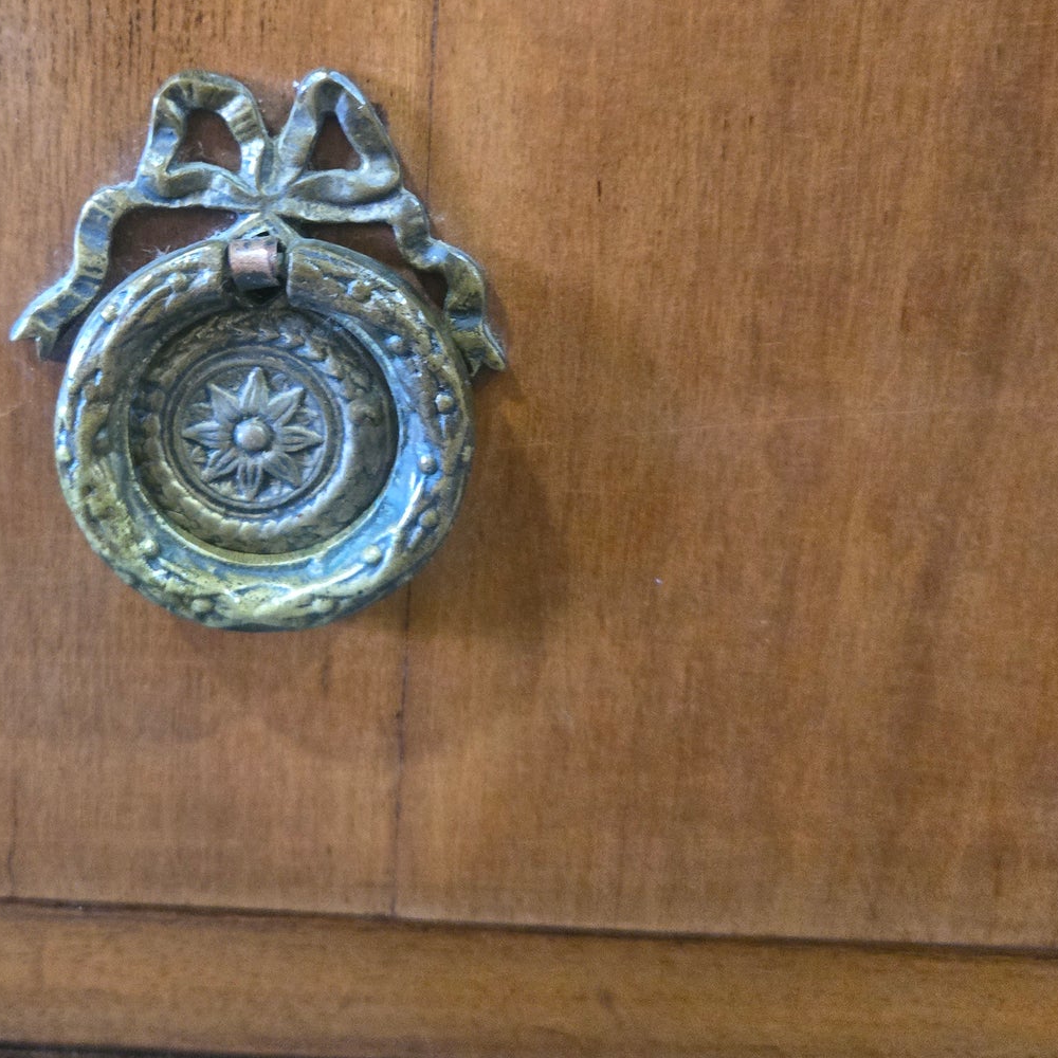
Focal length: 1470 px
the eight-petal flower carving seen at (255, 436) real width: 0.7 inches
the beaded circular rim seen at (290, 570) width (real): 2.1 inches
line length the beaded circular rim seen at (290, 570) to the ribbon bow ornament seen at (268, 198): 1.9 inches
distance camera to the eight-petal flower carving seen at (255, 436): 7.5 inches
